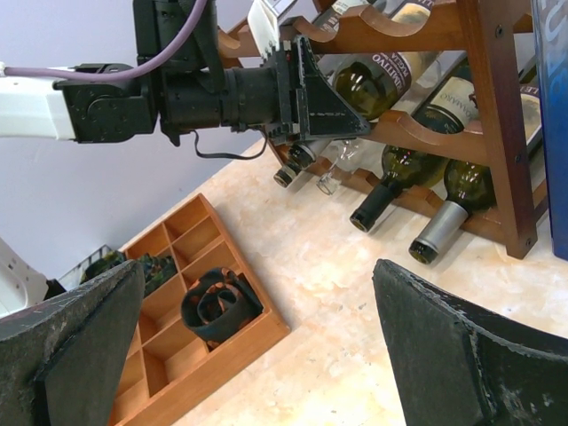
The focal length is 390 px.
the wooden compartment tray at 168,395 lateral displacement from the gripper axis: 11.1 cm left
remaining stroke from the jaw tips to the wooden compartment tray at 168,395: 4.4 cm
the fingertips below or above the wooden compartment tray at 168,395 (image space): above
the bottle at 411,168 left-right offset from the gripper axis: 18.1 cm right
